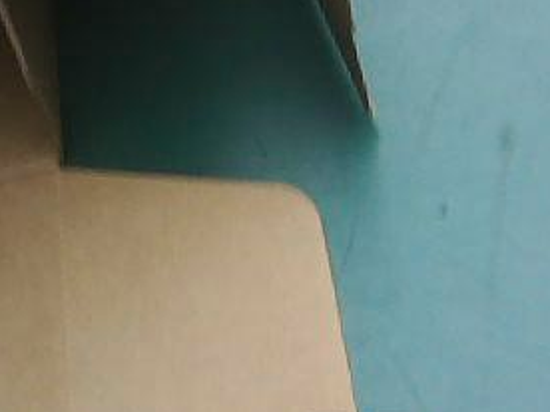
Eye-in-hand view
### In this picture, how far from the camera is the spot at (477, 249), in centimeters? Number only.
35.0

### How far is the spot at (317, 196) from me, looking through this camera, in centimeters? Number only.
36.9

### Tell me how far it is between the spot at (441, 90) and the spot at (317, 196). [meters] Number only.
0.064

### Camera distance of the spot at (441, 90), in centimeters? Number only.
37.9

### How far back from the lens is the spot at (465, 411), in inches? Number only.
12.9

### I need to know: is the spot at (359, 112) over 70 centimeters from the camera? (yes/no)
no

